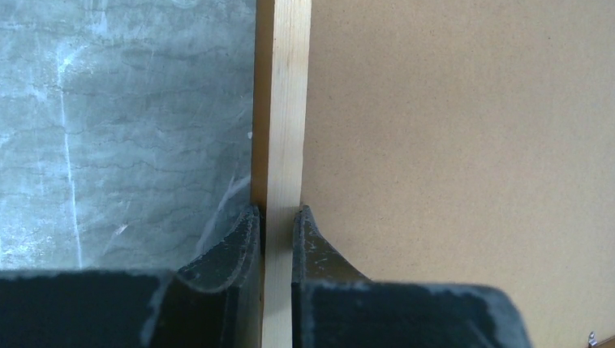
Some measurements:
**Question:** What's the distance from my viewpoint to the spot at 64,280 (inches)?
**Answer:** 1.3in

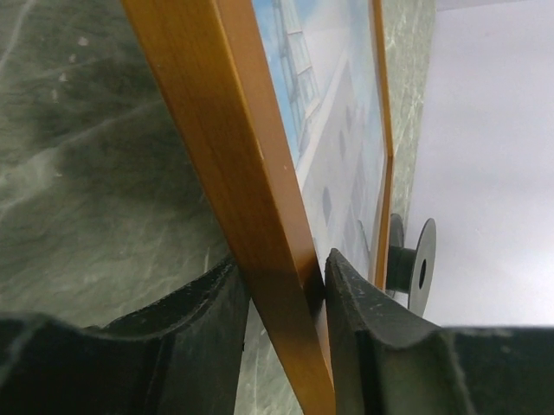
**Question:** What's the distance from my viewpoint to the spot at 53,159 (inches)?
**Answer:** 6.9in

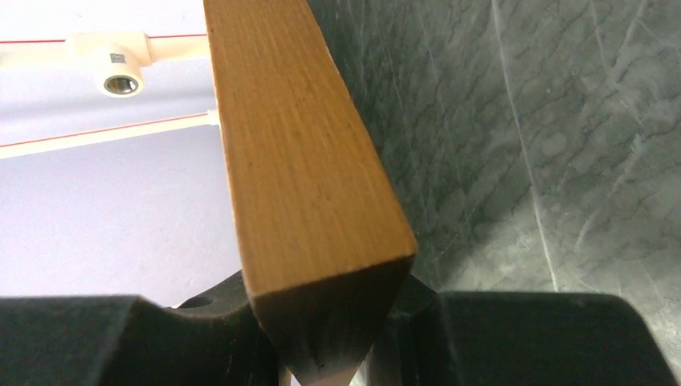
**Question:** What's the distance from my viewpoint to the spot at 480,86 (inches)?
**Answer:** 5.7in

